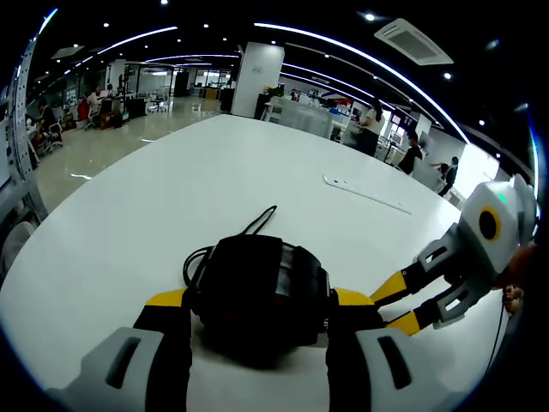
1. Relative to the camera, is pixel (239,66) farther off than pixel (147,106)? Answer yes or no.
Yes
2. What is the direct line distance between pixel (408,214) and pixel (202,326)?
About 0.53 m apart.
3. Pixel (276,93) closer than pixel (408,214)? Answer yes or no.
No
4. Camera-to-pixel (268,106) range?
It's about 2.78 m away.
